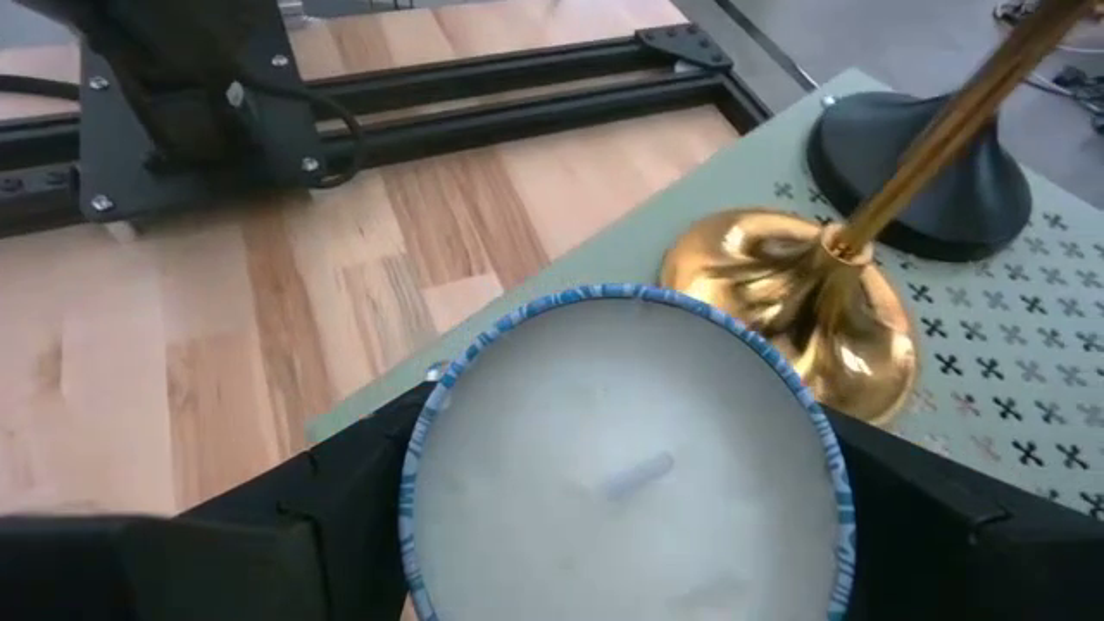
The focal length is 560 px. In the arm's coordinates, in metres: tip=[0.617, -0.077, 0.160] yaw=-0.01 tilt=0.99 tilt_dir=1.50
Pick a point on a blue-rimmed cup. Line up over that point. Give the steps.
Blue-rimmed cup: at (630, 456)
Going straight down, the gripper lands at: (606, 406)
Offset right in the image ≈ -0.002 m
Offset up in the image ≈ -0.019 m
Image right, in the arm's axes = (cos(yaw), sin(yaw)) = (cos(-0.01), sin(-0.01)) = (1.000, -0.010)
Image up, in the arm's axes = (-sin(yaw), cos(yaw)) = (0.010, 1.000)
Move = offset right × image right + offset up × image up = -0.002 × (1.000, -0.010) + (-0.019) × (0.010, 1.000) = (-0.002, -0.019) m
New position = tip + move = (0.617, -0.077) + (-0.002, -0.019) = (0.615, -0.096) m
Length of the move = √((-0.002)² + (-0.019)²) = 0.019 m
Lined up before the move (within 0.02 m)? 0.019 < 0.02, so yes
